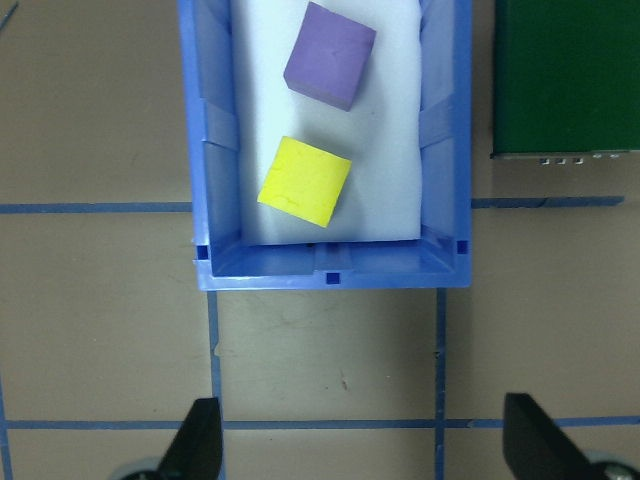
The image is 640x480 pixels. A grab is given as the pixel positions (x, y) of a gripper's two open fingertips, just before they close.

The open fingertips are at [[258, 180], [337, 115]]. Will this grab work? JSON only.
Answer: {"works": false, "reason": "slips"}

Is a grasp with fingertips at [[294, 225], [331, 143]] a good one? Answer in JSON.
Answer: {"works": true}

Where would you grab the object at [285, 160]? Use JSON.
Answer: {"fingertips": [[261, 164], [349, 199]]}

